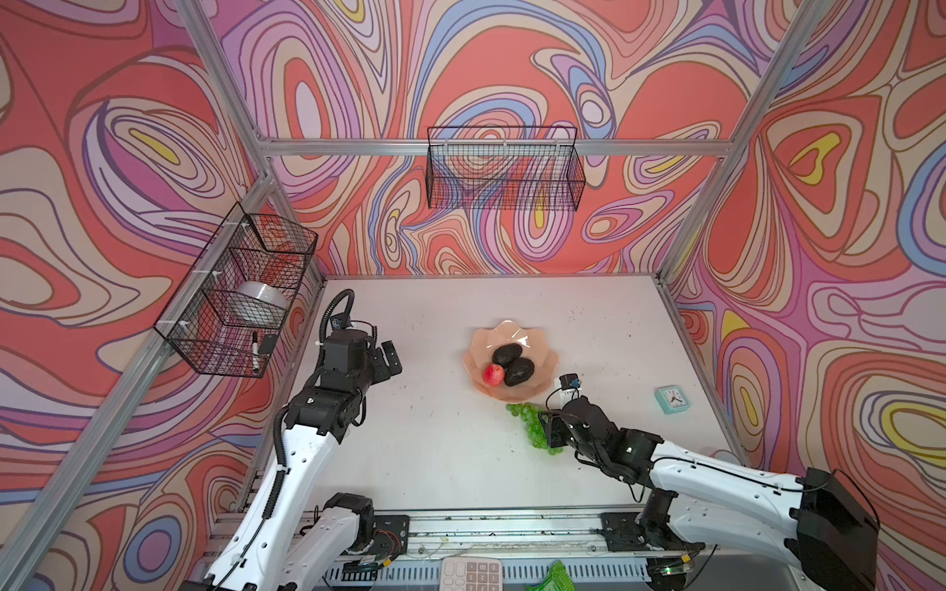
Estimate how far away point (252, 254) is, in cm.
76.6
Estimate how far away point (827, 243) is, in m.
0.686
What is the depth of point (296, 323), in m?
1.132
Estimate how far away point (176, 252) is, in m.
0.678
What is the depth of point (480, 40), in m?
0.776
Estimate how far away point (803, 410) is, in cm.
74.4
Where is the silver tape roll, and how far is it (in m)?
(265, 291), 0.752 m
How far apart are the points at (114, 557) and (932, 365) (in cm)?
126.1
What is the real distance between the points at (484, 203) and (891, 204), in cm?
83.4
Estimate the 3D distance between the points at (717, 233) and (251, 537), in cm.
124.7
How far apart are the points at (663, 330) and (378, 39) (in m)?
1.075
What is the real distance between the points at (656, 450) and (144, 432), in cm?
84.9
